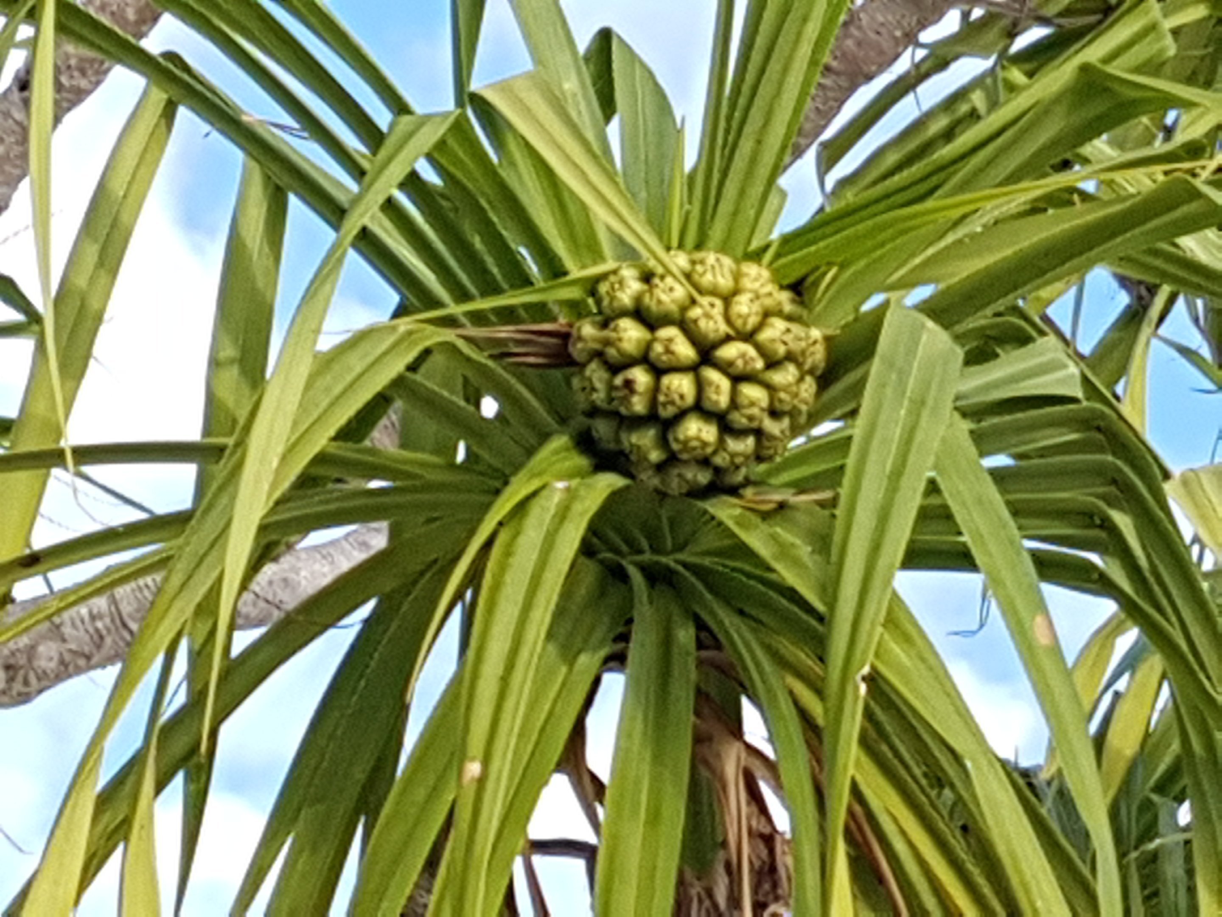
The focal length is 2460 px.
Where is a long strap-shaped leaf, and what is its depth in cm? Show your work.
Pixel: (232, 409)
Edge pixels: (177, 904), (257, 164)
Size in the image = sqrt((257 - 177)^2 + (904 - 164)^2) = 744 px
Actual size: about 52.0 cm
Depth = focal length * actual size / size in the image = 2460 * 52.0 / 744 = 171.9 cm
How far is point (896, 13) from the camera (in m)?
2.225
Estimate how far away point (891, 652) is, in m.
1.432
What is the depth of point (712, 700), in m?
1.613
